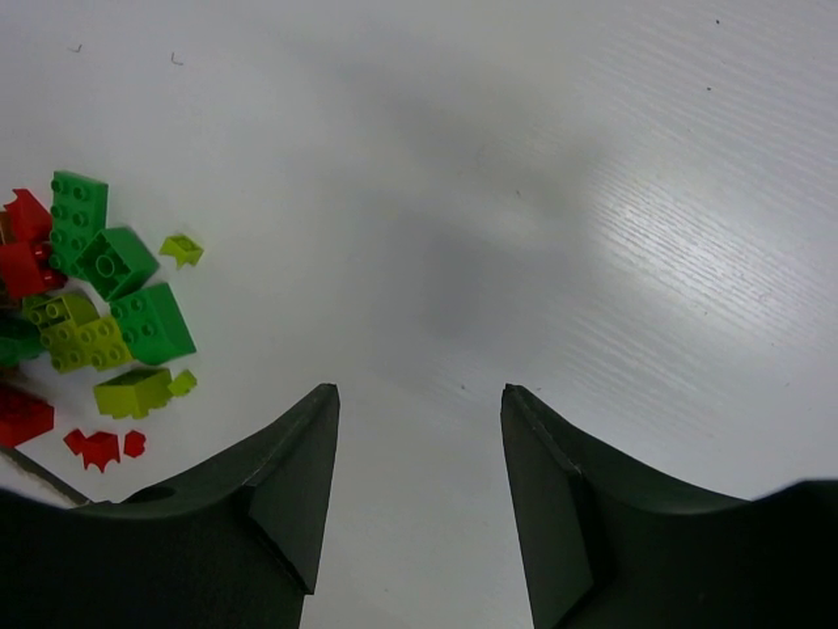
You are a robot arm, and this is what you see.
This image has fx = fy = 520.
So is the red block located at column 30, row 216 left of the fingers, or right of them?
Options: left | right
left
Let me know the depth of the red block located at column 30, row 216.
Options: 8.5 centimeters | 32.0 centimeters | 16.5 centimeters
32.0 centimeters
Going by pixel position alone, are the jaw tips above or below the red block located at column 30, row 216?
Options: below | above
below
